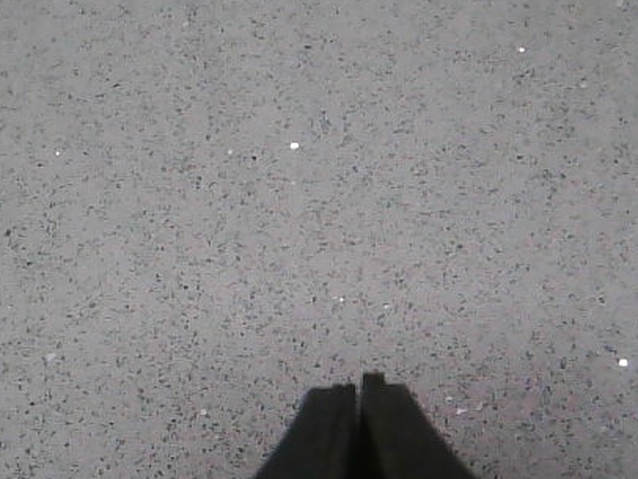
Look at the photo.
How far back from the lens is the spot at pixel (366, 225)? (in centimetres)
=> 40.3 centimetres from the camera.
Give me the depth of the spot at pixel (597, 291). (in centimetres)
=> Depth: 37.3 centimetres.
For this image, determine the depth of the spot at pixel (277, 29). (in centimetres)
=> The depth is 46.7 centimetres.
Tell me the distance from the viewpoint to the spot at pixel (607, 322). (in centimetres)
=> Estimated at 36.6 centimetres.
